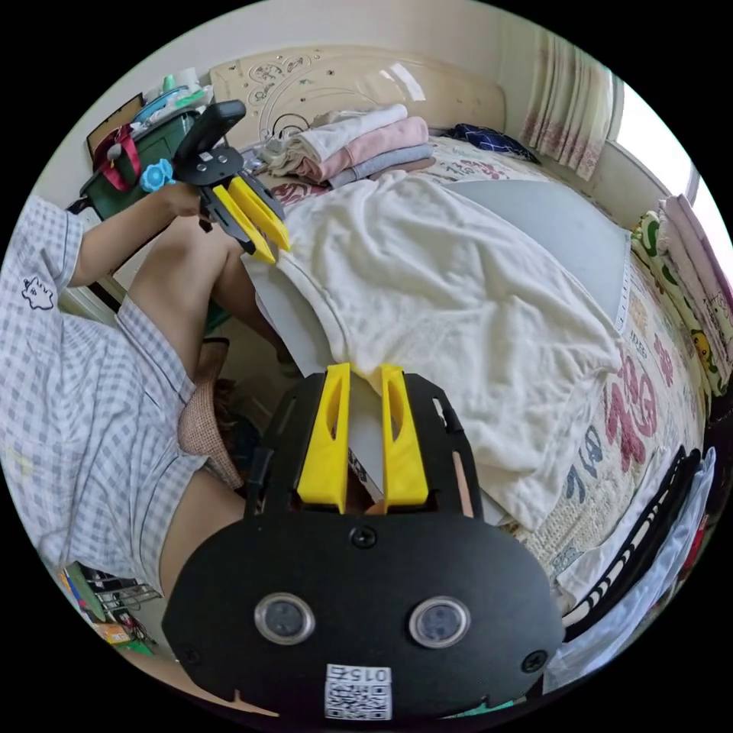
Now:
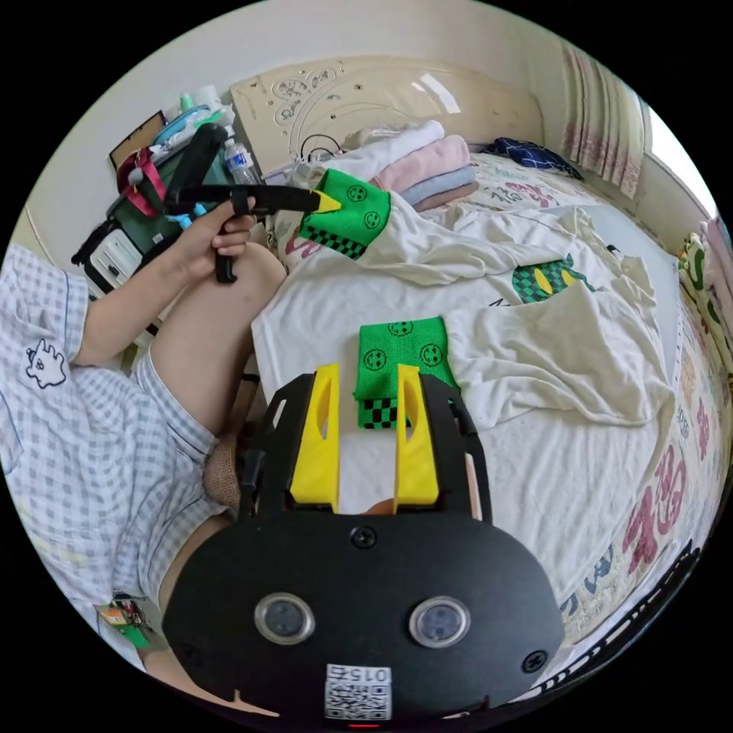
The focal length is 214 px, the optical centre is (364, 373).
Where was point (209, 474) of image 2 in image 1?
[186, 425]
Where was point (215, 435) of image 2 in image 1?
[191, 378]
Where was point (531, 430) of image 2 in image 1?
[487, 310]
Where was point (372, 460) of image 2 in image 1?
[356, 334]
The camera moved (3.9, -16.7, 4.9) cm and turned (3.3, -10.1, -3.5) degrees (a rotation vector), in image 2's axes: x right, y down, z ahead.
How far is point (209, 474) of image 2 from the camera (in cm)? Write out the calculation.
In image 1: (186, 425)
Lens distortion: too large to triangulate
Depth by eye ≈ 56.2 cm
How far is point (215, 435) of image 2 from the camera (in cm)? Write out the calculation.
In image 1: (191, 378)
Lens distortion: too large to triangulate
Depth by eye ≈ 57.0 cm
